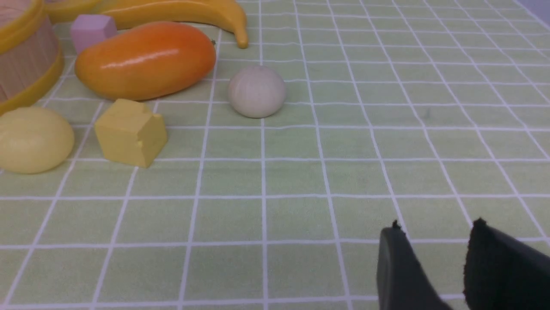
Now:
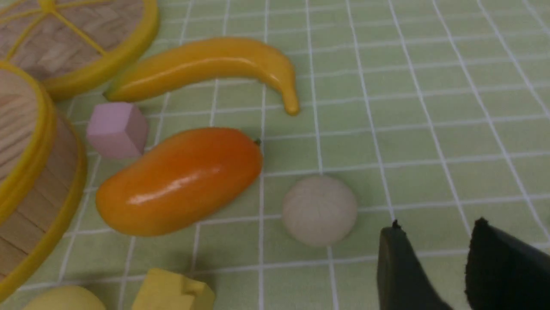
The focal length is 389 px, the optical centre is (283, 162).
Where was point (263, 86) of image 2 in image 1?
[219, 30]
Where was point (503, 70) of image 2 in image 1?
[404, 38]
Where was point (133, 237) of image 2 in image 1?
[101, 103]
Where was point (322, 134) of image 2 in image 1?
[265, 60]
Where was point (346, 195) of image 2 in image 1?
[279, 79]
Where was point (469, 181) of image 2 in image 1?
[370, 92]
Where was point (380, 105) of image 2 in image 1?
[311, 48]
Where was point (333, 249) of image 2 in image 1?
[265, 121]
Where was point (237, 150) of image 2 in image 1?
[197, 41]
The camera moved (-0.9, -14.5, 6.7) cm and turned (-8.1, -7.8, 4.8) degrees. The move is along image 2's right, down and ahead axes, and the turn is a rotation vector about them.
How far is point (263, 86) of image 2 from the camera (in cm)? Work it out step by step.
Same point in image 1: (219, 30)
Lens distortion: small
Without the rotation = (219, 30) rotated by (8.1, 7.8, -4.8) degrees = (257, -28)
Shift in y = -28 - 86 = -114 px
Pixels from centre = -28 - 162 = -190 px
Depth = (focal length * move down - pixels from centre * move ahead) / shift = (389 * (-14.5) - (-190) * 6.7) / (-114) = (-5640.5 - (-1273)) / (-114) = -4367.5 / (-114) = 38.3 cm
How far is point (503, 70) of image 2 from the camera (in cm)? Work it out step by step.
Same point in image 1: (404, 38)
Lens distortion: small
Without the rotation = (404, 38) rotated by (8.1, 7.8, -4.8) degrees = (460, -48)
Shift in y = -48 - 70 = -118 px
Pixels from centre = -48 - 162 = -210 px
Depth = (focal length * move down - pixels from centre * move ahead) / shift = (389 * (-14.5) - (-210) * 6.7) / (-118) = (-5640.5 - (-1407)) / (-118) = -4233.5 / (-118) = 35.9 cm
